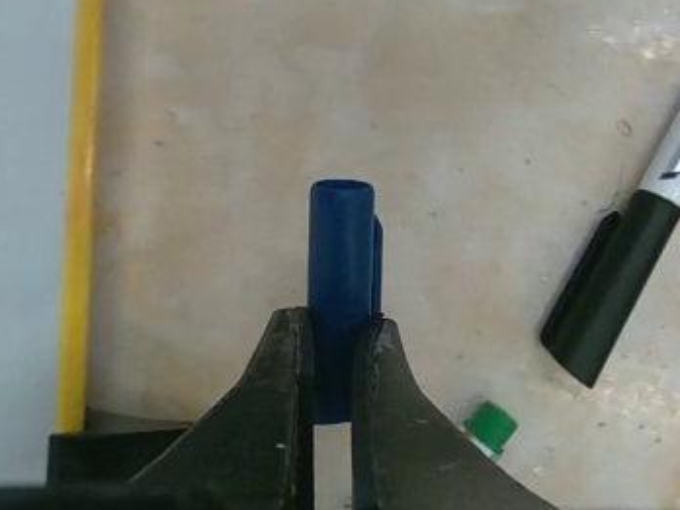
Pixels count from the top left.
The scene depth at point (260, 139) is 8in.
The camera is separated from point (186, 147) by 8in.
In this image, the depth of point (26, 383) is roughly 7in.
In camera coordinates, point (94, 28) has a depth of 7in.
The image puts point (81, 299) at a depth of 7in.
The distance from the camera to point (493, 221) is 7in.
